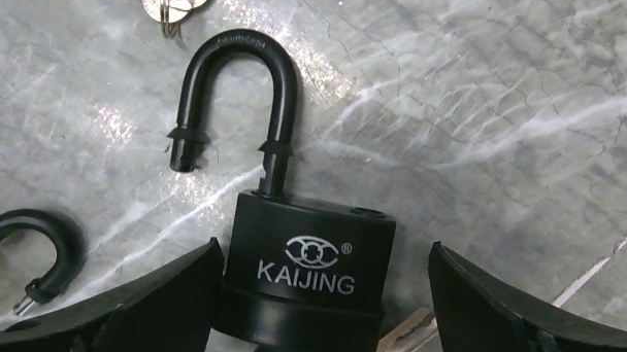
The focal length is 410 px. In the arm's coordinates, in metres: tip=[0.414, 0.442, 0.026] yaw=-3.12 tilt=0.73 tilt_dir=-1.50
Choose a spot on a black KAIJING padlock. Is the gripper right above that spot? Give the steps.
Black KAIJING padlock: at (307, 260)
Spot straight below the gripper: (323, 252)
Error right in the image: about -0.002 m
Error up in the image: about 0.003 m
Image right, in the arm's axes = (cos(yaw), sin(yaw)) = (cos(-3.12), sin(-3.12)) = (-1.000, -0.022)
Image up, in the arm's axes = (-sin(yaw), cos(yaw)) = (0.022, -1.000)
Move = error right * image right + error up * image up = -0.002 * (-1.000, -0.022) + 0.003 * (0.022, -1.000) = (0.002, -0.003) m
Target = tip + move = (0.414, 0.442) + (0.002, -0.003) = (0.416, 0.439) m
Length of the move = sqrt(0.002^2 + (-0.003)^2) = 0.004 m
Lined up (within 0.02 m)? 0.004 < 0.02, so yes
